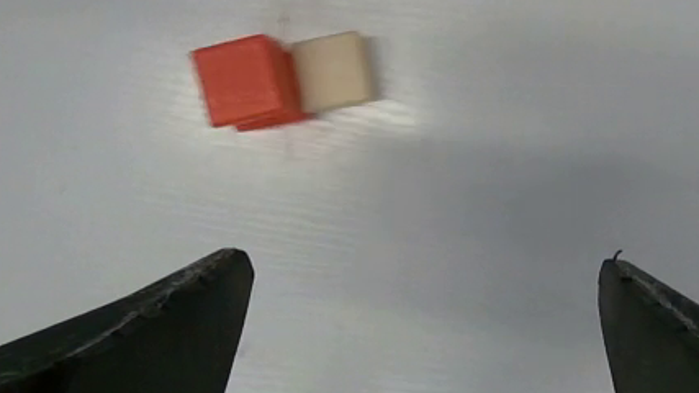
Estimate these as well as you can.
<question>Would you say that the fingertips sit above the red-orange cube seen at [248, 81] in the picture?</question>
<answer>no</answer>
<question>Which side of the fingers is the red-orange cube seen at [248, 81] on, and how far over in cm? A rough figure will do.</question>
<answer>left 7</answer>
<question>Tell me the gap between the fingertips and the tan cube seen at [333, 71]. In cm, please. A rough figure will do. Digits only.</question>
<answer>14</answer>
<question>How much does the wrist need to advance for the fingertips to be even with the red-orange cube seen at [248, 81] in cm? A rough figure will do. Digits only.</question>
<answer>10</answer>
